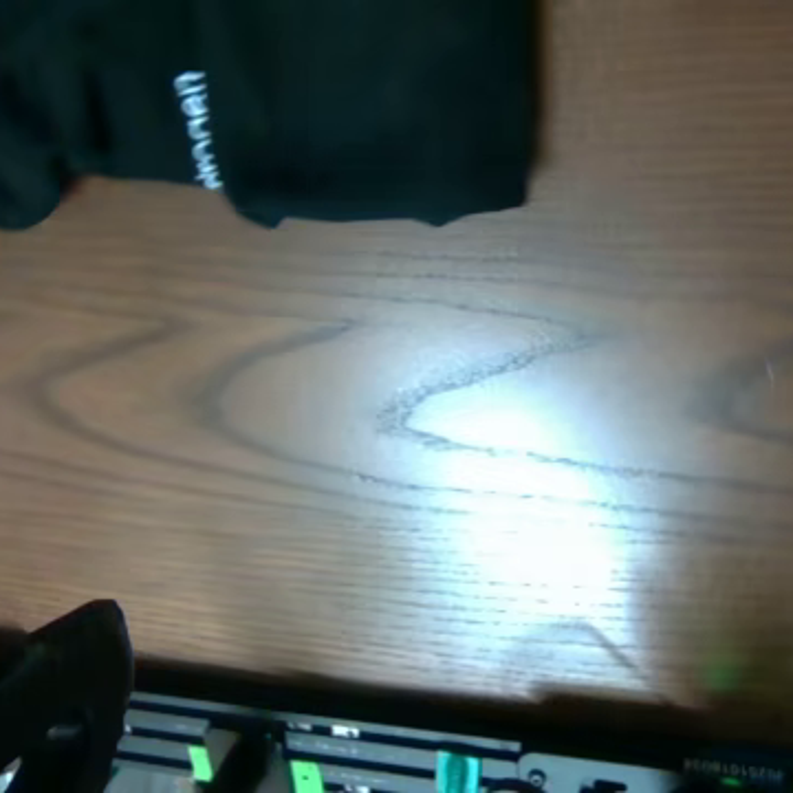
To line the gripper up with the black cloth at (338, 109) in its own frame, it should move 54 mm left and 57 mm up.
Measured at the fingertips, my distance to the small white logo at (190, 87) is 272 mm.
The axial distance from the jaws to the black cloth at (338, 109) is 220 mm.
